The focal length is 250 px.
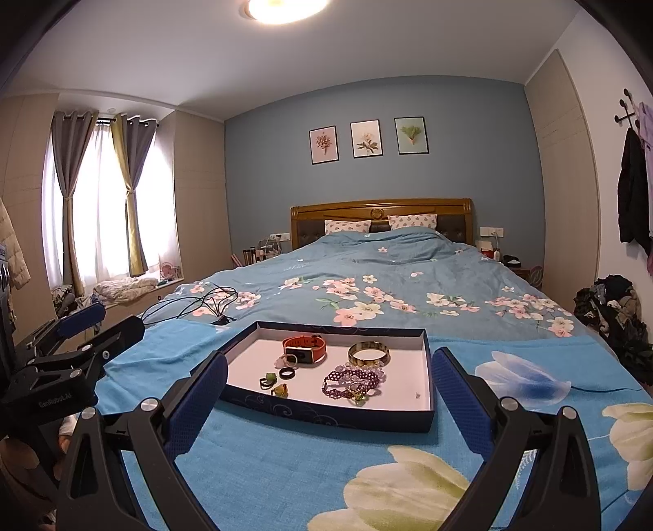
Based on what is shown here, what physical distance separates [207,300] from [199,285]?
25.4cm

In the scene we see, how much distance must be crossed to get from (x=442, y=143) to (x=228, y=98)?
230.2 cm

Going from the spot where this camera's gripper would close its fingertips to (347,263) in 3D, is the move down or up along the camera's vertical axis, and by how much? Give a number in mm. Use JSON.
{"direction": "up", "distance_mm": 136}

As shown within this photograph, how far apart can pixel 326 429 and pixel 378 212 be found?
2.228 m

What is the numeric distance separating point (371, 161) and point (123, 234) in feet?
8.651

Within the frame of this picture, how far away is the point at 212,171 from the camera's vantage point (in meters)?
2.587

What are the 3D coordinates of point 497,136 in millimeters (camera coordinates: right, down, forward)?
(1645, -1424, 1706)

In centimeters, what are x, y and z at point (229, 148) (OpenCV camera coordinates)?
(-125.7, -171.7, 269.7)

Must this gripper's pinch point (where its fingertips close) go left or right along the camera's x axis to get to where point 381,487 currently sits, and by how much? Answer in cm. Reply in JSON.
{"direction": "right", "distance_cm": 4.3}

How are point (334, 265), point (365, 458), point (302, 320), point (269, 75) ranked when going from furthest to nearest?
point (269, 75), point (334, 265), point (302, 320), point (365, 458)

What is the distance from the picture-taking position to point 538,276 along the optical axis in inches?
73.43

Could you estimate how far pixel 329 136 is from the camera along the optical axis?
7.492 feet

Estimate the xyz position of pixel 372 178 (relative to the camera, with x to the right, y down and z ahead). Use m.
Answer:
(0.436, -1.016, 2.264)

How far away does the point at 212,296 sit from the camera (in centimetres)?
106.7

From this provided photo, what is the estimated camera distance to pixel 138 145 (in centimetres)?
181.5

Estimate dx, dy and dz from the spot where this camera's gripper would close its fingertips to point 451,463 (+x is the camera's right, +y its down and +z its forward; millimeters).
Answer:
(109, 124, 31)

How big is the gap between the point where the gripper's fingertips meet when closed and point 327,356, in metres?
0.255

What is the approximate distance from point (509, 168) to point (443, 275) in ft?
5.644

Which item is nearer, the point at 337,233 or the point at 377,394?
the point at 377,394

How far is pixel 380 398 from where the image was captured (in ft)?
0.886

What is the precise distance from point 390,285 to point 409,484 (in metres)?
0.878

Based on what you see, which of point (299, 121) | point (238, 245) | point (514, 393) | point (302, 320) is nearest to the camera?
point (514, 393)

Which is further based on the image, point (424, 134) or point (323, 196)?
point (323, 196)

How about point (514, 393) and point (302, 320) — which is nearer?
point (514, 393)

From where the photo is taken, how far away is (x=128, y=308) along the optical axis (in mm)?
1689

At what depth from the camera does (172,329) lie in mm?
492

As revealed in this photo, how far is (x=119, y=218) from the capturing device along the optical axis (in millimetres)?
1830
